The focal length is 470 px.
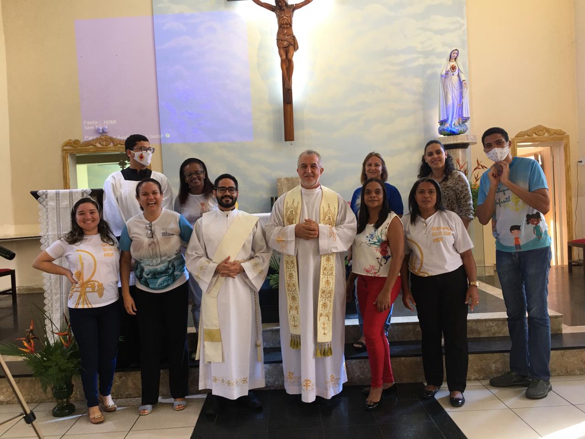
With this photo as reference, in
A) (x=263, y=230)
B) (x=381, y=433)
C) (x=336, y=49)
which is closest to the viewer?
(x=381, y=433)

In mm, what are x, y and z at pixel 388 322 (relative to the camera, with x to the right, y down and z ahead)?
(646, 695, 3182)

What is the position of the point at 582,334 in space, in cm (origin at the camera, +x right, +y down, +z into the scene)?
(213, 84, 346)

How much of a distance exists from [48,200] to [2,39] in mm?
4854

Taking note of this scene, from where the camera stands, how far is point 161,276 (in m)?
2.82

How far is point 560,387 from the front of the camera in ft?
9.84

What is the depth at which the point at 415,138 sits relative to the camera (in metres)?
6.53

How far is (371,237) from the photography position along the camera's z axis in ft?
9.20

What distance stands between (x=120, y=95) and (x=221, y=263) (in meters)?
4.71

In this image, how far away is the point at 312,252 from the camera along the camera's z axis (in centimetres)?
284

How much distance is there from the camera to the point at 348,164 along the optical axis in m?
6.57

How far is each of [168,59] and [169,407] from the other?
499cm

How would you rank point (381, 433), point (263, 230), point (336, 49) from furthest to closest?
point (336, 49) → point (263, 230) → point (381, 433)

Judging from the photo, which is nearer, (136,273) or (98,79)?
(136,273)

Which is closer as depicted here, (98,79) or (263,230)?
(263,230)

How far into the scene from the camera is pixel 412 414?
271 cm

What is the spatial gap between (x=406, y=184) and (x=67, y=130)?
483 centimetres

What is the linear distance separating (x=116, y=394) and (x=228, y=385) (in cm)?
94

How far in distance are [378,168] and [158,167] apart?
429 cm

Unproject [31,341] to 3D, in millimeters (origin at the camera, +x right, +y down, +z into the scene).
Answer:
(-1690, 791, 3051)

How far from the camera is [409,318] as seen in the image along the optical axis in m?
3.70

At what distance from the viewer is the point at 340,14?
648cm

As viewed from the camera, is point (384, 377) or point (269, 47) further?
point (269, 47)
